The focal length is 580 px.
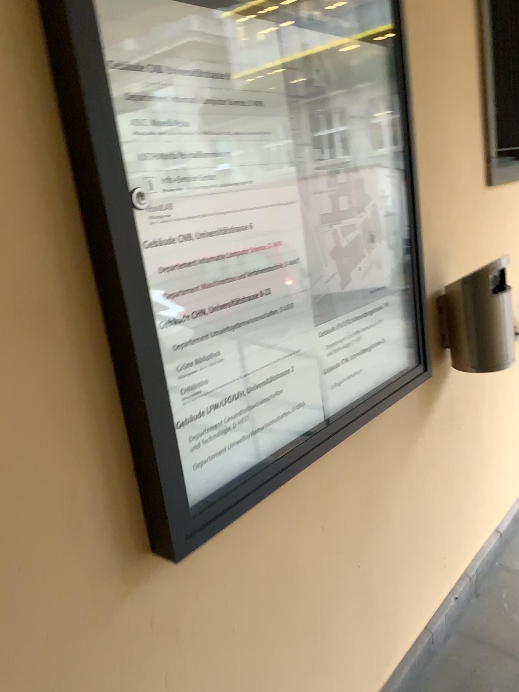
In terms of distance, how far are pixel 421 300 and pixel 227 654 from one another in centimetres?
106

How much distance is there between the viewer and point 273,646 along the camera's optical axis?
47.4 inches

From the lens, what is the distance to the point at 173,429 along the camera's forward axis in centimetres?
92

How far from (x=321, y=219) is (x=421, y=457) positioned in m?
0.87

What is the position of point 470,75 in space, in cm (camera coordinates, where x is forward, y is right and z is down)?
(189, 69, -86)

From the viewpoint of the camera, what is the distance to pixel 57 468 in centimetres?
81

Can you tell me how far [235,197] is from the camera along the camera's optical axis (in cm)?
102

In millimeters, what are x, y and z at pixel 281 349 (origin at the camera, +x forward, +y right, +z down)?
(1137, 45, 20)

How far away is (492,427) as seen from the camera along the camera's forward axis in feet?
6.84

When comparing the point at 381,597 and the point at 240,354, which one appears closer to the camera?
the point at 240,354

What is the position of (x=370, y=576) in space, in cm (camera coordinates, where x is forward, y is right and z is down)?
(152, 29, 62)

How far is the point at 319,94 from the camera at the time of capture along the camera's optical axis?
3.96 ft

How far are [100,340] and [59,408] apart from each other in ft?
0.38

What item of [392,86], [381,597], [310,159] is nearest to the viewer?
[310,159]

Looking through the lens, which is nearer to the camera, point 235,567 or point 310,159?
point 235,567

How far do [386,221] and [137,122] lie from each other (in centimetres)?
77

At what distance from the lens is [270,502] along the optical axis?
1.19 meters

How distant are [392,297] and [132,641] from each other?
969mm

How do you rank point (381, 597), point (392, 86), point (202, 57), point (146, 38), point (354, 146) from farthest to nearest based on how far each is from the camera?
point (381, 597) → point (392, 86) → point (354, 146) → point (202, 57) → point (146, 38)

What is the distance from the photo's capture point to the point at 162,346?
91cm

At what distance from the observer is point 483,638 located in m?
1.80

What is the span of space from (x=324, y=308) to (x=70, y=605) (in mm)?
746
